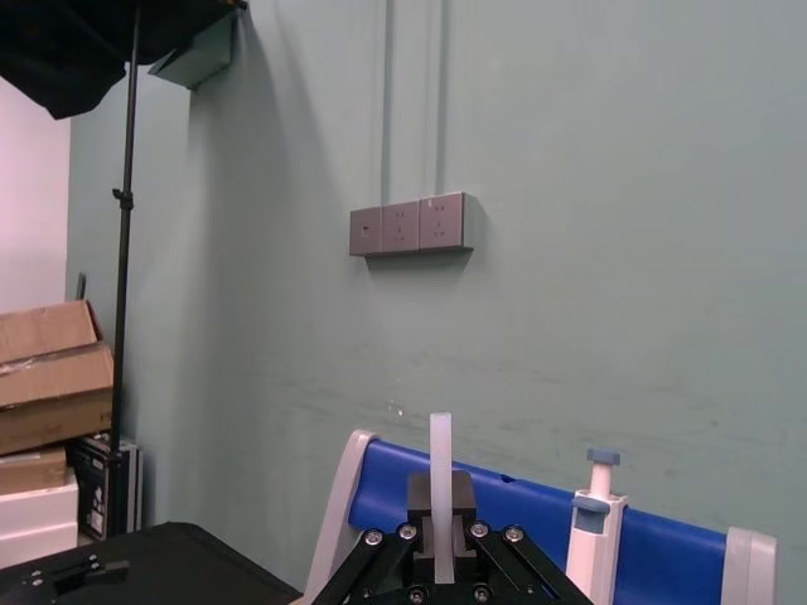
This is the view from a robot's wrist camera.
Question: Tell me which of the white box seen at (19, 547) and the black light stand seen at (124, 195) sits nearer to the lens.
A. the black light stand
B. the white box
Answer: A.

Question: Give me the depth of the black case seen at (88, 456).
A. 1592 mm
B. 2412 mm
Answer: A.

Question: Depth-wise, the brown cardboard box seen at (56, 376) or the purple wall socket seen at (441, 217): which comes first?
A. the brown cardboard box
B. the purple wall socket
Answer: B.

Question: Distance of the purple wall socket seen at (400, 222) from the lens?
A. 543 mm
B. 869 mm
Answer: B.

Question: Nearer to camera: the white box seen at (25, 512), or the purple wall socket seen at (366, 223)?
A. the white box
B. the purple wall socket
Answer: B.

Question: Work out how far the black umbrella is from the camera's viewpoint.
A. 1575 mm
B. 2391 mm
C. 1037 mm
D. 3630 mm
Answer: C.

